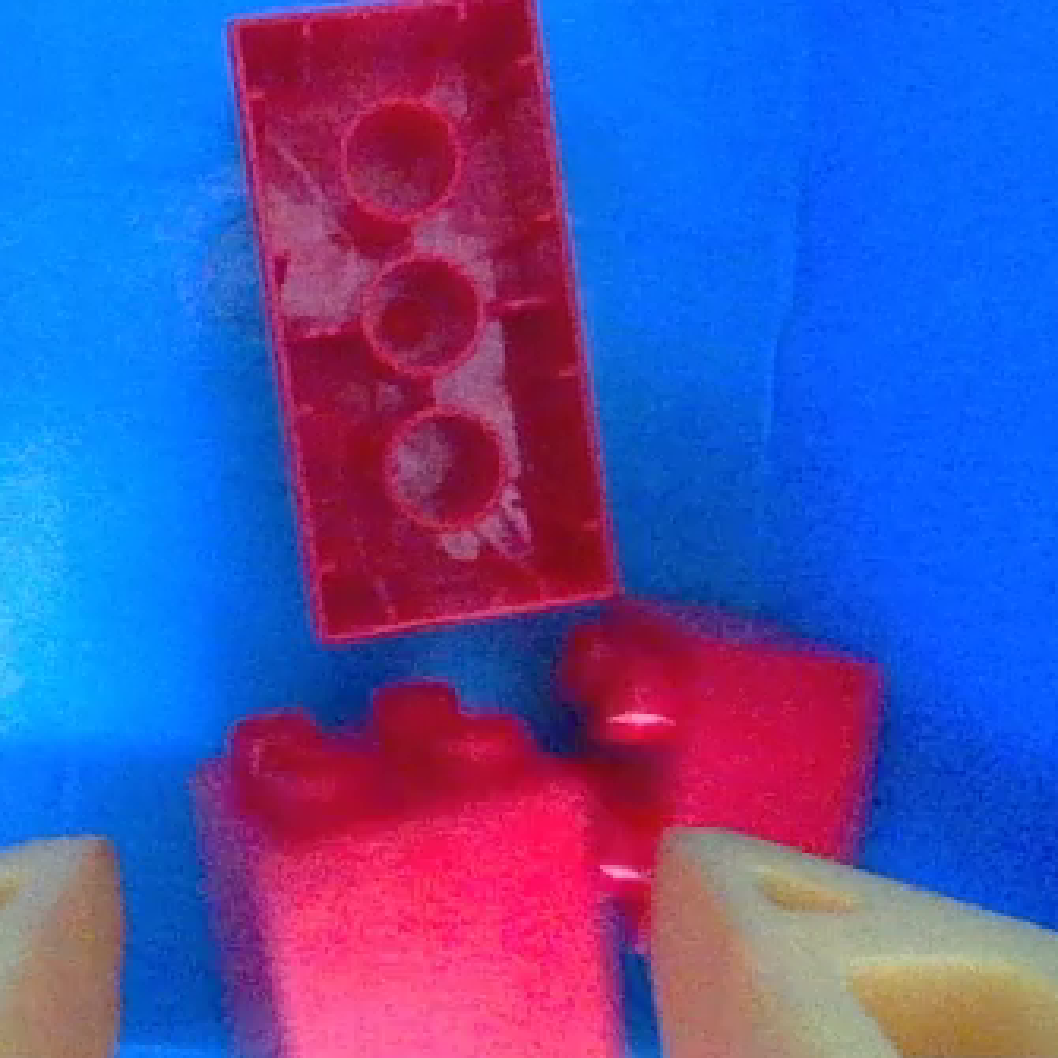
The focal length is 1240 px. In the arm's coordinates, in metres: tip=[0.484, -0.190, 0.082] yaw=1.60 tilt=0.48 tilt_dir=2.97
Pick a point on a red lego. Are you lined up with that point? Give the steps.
Red lego: at (405, 197)
Going straight down, the gripper lands at: (372, 876)
Gap right in the picture ≈ 0.007 m
Gap up in the picture ≈ 0.063 m
Picture right, in the arm's axes = (cos(yaw), sin(yaw)) = (cos(1.60), sin(1.60)) = (-0.029, 1.000)
Picture up, in the arm's axes = (-sin(yaw), cos(yaw)) = (-1.000, -0.029)
Move = gap right × picture right + gap up × picture up = 0.007 × (-0.029, 1.000) + 0.063 × (-1.000, -0.029) = (-0.063, 0.005) m
Goal = tip + move = (0.484, -0.190) + (-0.063, 0.005) = (0.421, -0.185) m
Distance to move = √((-0.063)² + 0.005²) = 0.063 m
Lined up (within 0.02 m)? 0.063 ≥ 0.02, so no
